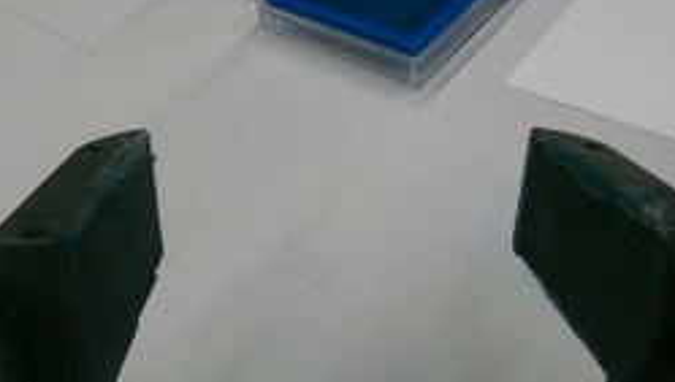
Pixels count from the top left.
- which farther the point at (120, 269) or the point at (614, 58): point at (614, 58)
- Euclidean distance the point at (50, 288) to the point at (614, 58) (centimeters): 20.4
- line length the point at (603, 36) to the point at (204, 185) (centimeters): 15.6
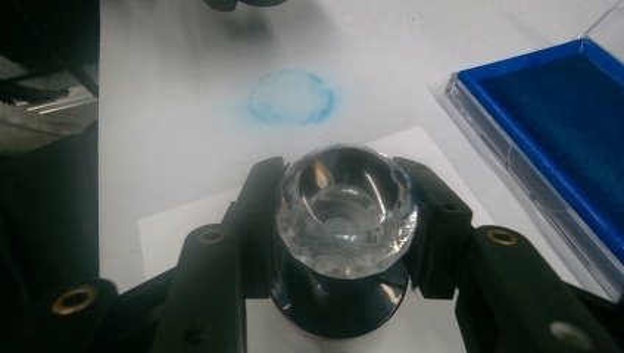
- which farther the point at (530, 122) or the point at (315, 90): point at (315, 90)
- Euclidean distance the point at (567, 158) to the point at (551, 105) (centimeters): 3.3
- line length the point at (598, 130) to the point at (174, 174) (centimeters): 20.3
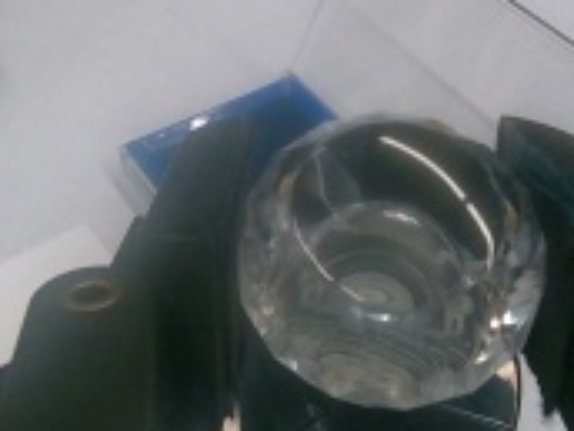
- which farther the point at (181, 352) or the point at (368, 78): point at (368, 78)
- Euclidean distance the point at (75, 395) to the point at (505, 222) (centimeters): 5.2
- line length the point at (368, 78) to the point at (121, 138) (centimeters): 11.0
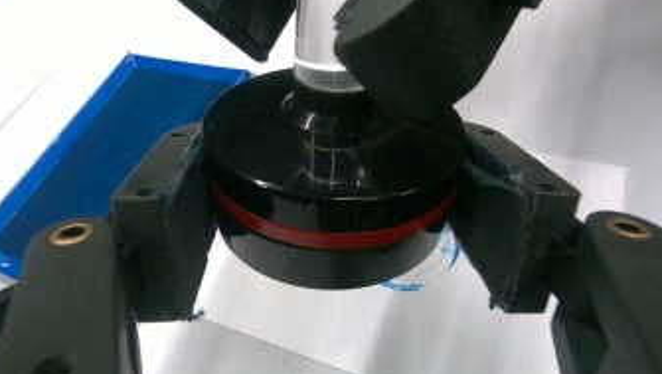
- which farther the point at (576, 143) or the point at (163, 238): point at (576, 143)
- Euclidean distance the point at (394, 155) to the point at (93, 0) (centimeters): 34.2
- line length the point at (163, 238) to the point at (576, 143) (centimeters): 17.6
